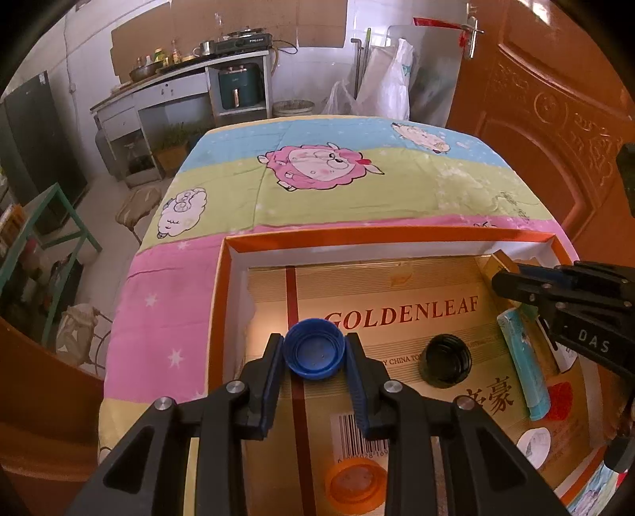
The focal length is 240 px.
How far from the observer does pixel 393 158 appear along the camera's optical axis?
0.850ft

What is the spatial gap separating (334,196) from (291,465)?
0.681 feet

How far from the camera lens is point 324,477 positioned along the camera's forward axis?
3.50 inches

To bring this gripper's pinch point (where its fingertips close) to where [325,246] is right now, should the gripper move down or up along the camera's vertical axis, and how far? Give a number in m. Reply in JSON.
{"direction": "up", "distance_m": 0.054}

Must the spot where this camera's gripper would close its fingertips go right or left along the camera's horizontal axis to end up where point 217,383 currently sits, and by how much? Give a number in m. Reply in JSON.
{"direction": "left", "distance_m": 0.045}

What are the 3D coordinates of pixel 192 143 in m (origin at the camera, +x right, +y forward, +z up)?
(-0.801, 1.271, 0.875)

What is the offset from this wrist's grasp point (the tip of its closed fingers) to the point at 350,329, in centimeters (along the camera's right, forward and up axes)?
(2.1, 0.6, 0.5)

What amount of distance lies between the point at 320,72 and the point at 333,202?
1.762 m

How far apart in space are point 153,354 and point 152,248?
0.320 ft

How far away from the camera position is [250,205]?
20.6 cm

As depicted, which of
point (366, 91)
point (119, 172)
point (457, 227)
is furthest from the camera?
point (119, 172)

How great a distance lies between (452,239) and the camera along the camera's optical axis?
0.154m

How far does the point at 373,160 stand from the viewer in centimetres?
25.5

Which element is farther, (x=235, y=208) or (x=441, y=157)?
(x=441, y=157)

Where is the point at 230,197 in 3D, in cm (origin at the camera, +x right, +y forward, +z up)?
(-8.1, 21.5, 7.7)

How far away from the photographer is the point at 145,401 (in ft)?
0.353

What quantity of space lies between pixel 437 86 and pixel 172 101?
5.421ft

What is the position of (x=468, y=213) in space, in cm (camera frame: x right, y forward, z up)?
(15.7, 20.8, 6.5)

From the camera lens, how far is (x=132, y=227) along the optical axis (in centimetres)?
79.3

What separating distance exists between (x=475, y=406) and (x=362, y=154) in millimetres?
279

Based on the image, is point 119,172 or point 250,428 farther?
point 119,172

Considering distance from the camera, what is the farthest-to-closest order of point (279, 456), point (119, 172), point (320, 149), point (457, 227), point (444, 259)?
1. point (119, 172)
2. point (320, 149)
3. point (444, 259)
4. point (457, 227)
5. point (279, 456)

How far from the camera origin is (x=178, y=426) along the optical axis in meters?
0.061

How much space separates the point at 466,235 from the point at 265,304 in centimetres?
14.8

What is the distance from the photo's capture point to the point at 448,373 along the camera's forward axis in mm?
111

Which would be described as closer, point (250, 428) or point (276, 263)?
point (250, 428)

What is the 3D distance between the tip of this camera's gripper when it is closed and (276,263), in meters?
0.058
